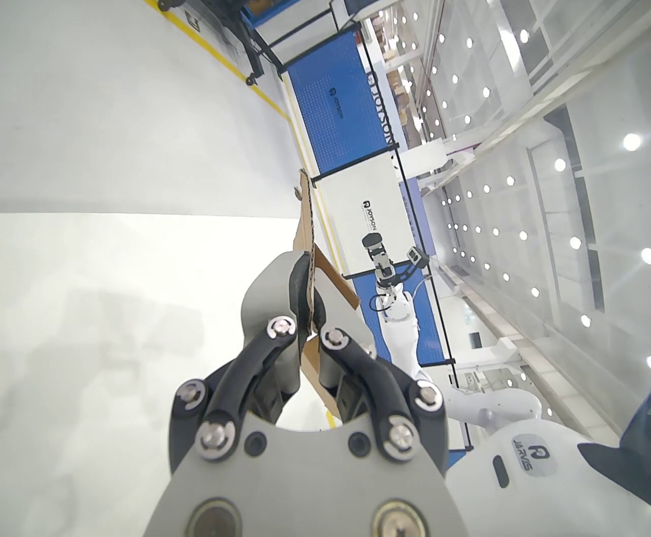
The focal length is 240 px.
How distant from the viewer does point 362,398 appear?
72 millimetres

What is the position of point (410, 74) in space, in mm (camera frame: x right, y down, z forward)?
(1899, -3806, 4466)

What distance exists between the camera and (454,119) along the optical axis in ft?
15.540

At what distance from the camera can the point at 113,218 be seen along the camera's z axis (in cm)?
27.5

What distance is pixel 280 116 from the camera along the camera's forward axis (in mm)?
2897

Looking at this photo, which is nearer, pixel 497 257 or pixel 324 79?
pixel 324 79

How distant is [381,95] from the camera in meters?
2.905

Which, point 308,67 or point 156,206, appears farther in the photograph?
point 308,67

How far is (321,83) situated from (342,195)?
146.2 cm

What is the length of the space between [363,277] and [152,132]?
2870mm

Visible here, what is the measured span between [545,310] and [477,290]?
1860 millimetres

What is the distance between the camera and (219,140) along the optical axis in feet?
5.240

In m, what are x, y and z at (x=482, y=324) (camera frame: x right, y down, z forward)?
(4.091, 1.224, 5.677)

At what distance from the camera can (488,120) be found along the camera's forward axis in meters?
4.028

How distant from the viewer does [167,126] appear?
47.14 inches

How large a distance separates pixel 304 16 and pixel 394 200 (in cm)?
224.8
